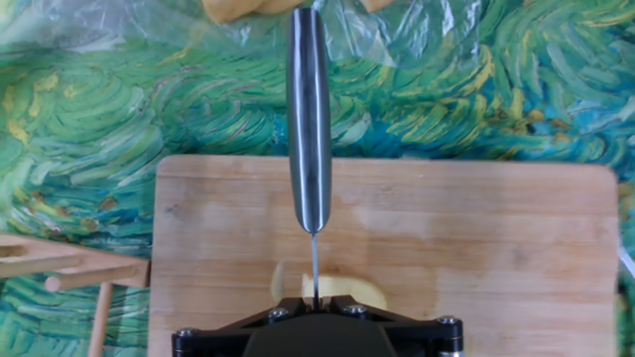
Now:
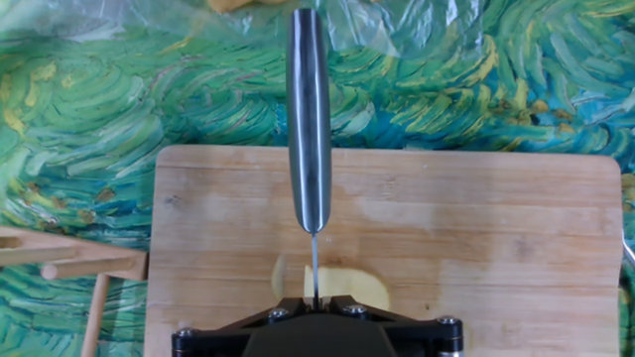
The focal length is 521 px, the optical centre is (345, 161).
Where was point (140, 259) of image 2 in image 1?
[142, 267]
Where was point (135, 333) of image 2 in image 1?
[139, 339]
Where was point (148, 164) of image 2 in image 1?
[149, 173]
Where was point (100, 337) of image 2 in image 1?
[106, 343]
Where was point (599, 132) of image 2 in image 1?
[595, 141]
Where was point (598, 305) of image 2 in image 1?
[594, 313]
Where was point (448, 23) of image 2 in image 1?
[445, 33]
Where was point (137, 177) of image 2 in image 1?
[138, 186]
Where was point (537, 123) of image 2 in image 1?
[533, 133]
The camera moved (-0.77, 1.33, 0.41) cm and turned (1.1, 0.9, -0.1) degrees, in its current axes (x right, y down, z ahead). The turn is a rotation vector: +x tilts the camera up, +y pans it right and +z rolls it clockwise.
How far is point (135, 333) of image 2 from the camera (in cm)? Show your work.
In image 1: (139, 339)
Lens distortion: small
With the camera's turn undone = (139, 339) rotated by (-1.1, -0.9, 0.1) degrees = (128, 351)
Disparity in y = 351 − 333 = 18 px
Pixels from centre = 351 − 161 = 190 px
Depth = (focal length × move down − pixels from centre × move ahead) ÷ disparity = (521 × 1.33 − 190 × 0.41) ÷ 18 = (692.93 − 77.9) ÷ 18 = 615.03 ÷ 18 = 34.2 cm
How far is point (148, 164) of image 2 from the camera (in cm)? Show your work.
In image 1: (149, 173)
Lens distortion: small
With the camera's turn undone = (149, 173) rotated by (-1.1, -0.9, 0.1) degrees = (139, 183)
Disparity in y = 183 − 164 = 19 px
Pixels from centre = 183 − 161 = 22 px
Depth = (focal length × move down − pixels from centre × move ahead) ÷ disparity = (521 × 1.33 − 22 × 0.41) ÷ 19 = (692.93 − 9.02) ÷ 19 = 683.91 ÷ 19 = 36.0 cm
